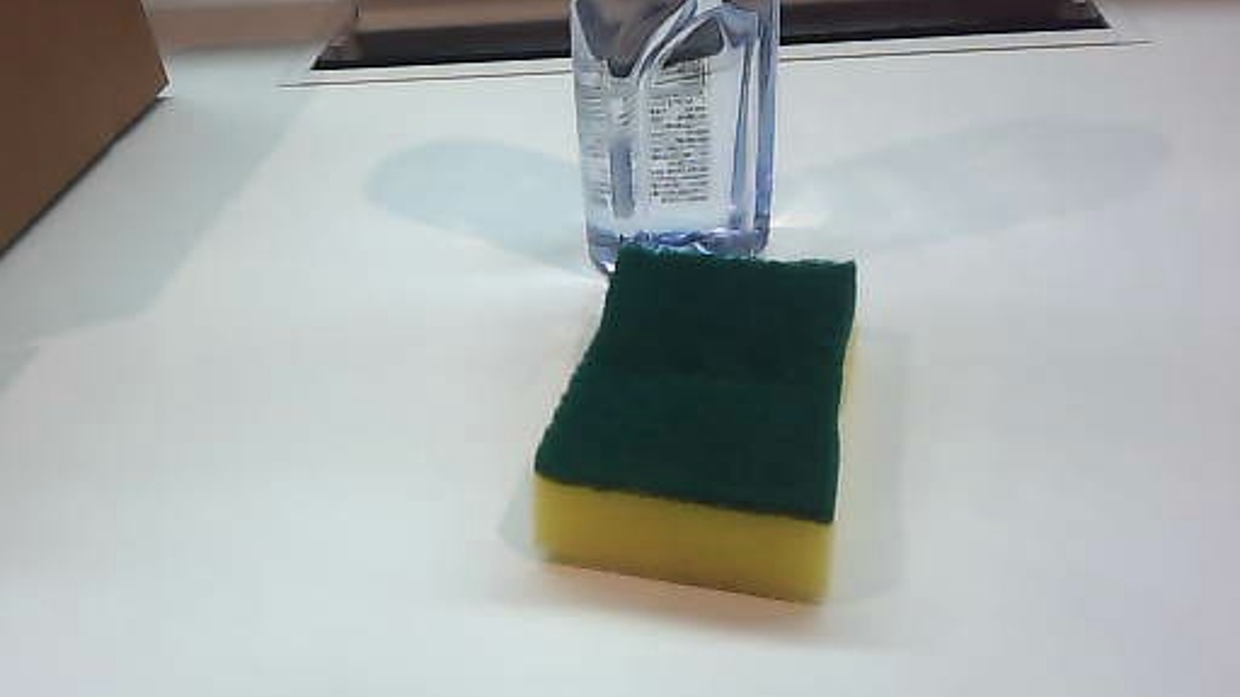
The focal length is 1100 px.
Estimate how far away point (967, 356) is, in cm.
31.6
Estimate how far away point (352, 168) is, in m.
0.467
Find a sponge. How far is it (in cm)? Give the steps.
Position in the image: (689, 456)
Edges: (558, 407), (837, 433)
Apparent size = √((837 - 558)² + (433 - 407)²) = 280 px
True size ≈ 6.7 cm
Distance from the camera = focal length · true size / apparent size = 1100 · 6.7 / 280 = 26.3 cm
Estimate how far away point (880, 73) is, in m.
0.477
